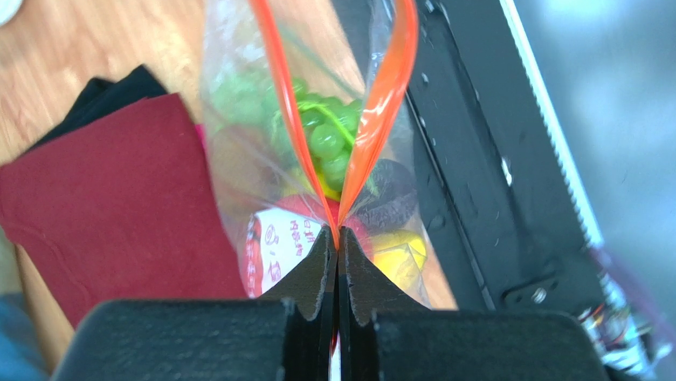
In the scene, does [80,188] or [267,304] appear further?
[80,188]

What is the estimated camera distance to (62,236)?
0.356m

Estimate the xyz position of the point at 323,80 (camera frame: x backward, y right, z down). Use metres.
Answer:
(-0.372, -0.015, -0.117)

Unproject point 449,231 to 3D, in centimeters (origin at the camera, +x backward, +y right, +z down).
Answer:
(-38.1, 12.2, 4.5)

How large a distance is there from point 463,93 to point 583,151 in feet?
0.458

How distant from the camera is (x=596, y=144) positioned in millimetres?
360

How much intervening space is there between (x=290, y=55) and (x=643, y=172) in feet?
1.280

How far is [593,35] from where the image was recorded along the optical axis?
1.152 feet

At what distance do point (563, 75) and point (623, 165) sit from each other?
0.377 feet

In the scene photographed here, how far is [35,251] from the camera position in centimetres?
36.2

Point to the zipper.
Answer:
(379,102)

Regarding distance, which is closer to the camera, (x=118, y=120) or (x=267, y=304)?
(x=267, y=304)

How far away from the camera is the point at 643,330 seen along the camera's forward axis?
1.220 ft

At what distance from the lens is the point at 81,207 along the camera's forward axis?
0.352 m

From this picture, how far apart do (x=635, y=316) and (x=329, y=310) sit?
453mm

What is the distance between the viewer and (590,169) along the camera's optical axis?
1.187 feet

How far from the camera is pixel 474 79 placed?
1.177 ft
